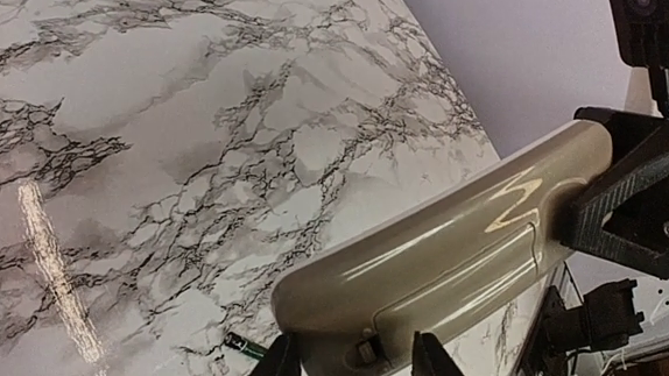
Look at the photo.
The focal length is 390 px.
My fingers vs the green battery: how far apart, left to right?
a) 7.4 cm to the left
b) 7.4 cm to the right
a)

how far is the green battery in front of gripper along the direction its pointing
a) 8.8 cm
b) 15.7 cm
a)

